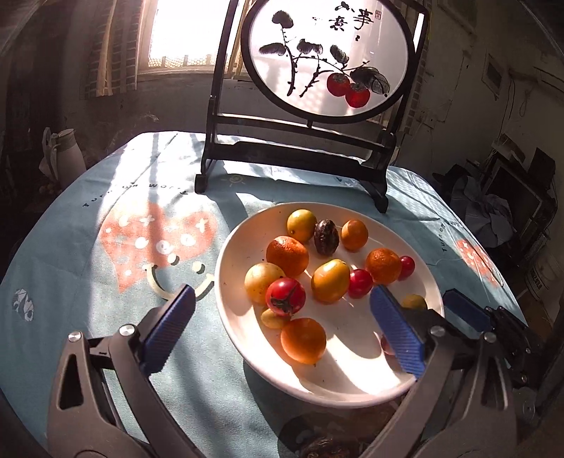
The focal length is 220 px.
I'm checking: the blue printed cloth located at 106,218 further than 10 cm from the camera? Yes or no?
yes
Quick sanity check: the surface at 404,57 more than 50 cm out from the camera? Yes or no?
no
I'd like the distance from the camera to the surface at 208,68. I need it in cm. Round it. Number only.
72
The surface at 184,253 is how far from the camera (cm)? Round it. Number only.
22
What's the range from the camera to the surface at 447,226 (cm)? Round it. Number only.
38
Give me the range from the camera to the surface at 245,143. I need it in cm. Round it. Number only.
37
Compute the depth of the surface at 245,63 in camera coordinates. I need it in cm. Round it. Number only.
29
